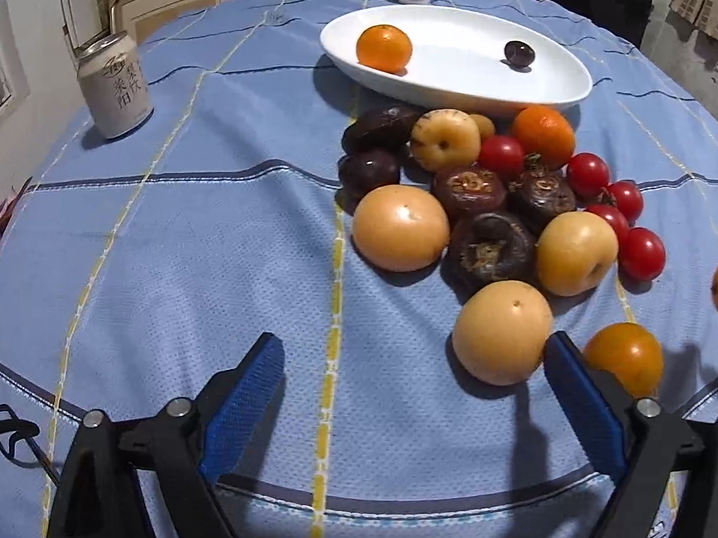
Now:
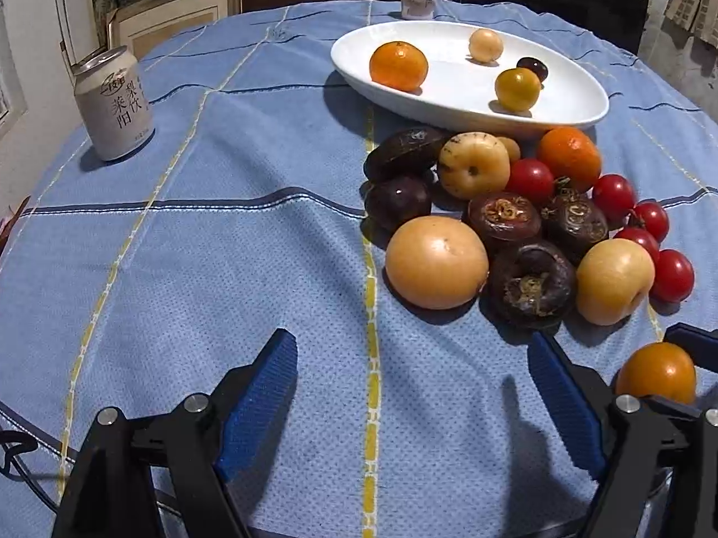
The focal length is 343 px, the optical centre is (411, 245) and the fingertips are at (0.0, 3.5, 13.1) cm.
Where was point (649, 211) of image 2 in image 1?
[623, 190]
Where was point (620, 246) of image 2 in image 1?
[580, 219]
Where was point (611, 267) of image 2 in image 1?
[568, 238]
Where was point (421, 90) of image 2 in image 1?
[405, 71]
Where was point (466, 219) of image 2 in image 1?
[433, 190]
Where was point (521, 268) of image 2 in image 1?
[478, 235]
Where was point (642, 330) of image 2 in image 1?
[607, 306]
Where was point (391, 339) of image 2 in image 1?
[352, 296]
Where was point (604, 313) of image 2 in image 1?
[561, 283]
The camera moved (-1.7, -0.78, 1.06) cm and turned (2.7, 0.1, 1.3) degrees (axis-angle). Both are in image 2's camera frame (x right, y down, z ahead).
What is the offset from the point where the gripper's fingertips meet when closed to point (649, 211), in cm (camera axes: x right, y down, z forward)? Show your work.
Same point in image 1: (623, 190)
Lens distortion: too large to triangulate
Estimated depth: about 17.2 cm
Right of the camera: about 14.6 cm
Down from the camera: about -2.1 cm
Offset = (right, down, depth) - fingertips = (14.6, -2.1, 17.2) - (0.0, 3.5, 13.1) = (14.6, -5.6, 4.1) cm
Would closing now pinch that exact spot? no
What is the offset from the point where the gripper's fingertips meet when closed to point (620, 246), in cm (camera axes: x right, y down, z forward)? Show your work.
Same point in image 1: (580, 219)
Lens distortion: too large to triangulate
Estimated depth: about 13.3 cm
Right of the camera: about 9.4 cm
Down from the camera: about 0.1 cm
Offset = (right, down, depth) - fingertips = (9.4, 0.1, 13.3) - (0.0, 3.5, 13.1) = (9.4, -3.4, 0.2) cm
Would closing now pinch that exact spot? no
